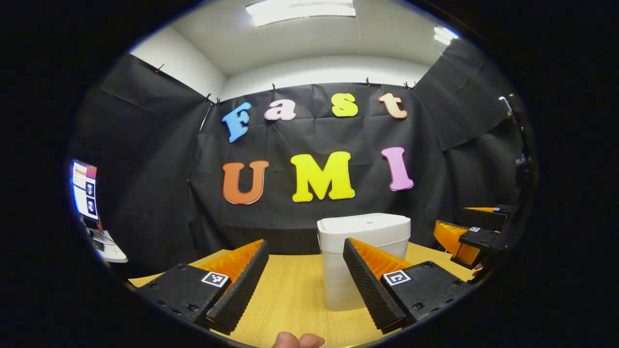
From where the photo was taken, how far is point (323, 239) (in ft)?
0.791

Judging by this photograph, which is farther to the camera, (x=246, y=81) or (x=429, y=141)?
(x=246, y=81)

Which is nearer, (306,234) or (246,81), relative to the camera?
(306,234)

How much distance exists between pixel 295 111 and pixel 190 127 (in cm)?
75.6

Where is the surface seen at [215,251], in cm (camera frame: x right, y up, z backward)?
(-52.6, -48.3, -67.5)

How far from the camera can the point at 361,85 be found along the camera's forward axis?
98.7 centimetres

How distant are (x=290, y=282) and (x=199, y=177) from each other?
2.640ft

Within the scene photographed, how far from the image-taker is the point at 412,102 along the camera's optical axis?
0.782m

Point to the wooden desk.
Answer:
[294, 294]

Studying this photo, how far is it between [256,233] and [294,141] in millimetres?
606

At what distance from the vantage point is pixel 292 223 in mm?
722

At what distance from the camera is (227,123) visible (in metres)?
0.918

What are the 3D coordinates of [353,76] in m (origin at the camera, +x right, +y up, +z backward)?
(0.440, 1.103, -1.137)

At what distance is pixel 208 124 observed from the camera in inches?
35.09

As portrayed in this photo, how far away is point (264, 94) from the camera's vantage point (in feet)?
3.223

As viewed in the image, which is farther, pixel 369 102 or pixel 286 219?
pixel 369 102

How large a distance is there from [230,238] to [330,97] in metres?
1.190

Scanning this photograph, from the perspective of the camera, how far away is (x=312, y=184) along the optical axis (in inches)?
30.43
